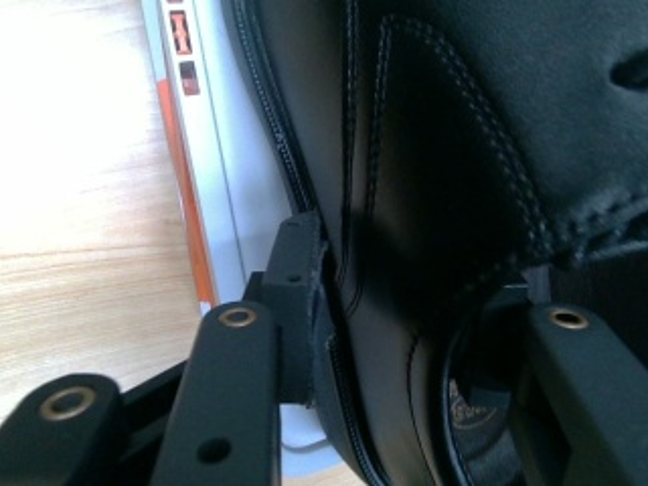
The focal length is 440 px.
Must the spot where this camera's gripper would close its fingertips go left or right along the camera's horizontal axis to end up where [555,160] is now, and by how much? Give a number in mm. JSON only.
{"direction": "right", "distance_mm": 20}

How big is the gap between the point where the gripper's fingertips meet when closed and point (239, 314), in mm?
44

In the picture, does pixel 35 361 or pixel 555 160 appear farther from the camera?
pixel 35 361

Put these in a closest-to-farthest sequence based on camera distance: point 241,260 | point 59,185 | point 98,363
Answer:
1. point 241,260
2. point 59,185
3. point 98,363

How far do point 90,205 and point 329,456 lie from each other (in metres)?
0.217

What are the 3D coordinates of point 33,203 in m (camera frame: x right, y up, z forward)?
(-0.179, 0.024, 0.271)

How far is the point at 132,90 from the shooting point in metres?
0.280

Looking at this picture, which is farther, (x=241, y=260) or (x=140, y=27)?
(x=140, y=27)

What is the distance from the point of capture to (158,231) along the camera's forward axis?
29.8cm

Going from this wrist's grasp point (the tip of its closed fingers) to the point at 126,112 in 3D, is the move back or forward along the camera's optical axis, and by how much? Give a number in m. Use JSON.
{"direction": "forward", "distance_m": 0.170}

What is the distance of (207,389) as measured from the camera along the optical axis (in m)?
0.060

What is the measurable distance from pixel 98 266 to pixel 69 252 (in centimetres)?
1.9

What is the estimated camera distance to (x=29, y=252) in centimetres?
27.4

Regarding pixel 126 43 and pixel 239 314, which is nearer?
pixel 239 314

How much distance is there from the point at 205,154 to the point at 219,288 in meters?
0.042

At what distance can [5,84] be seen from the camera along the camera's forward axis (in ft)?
0.847

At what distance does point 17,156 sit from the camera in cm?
26.5

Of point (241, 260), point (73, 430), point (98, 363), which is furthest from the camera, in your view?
point (98, 363)

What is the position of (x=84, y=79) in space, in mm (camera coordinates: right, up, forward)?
(-148, 100, 271)

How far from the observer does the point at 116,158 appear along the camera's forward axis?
28.3 centimetres

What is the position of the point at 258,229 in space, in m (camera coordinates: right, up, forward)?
(-0.022, 0.004, 0.145)

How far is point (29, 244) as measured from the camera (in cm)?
27.3

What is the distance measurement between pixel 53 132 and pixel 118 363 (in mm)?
155

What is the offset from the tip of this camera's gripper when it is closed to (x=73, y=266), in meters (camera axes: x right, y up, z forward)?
(-0.172, -0.013, 0.172)

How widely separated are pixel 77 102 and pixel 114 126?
0.024 m

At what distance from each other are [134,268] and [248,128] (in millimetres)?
191

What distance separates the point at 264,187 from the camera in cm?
14.7
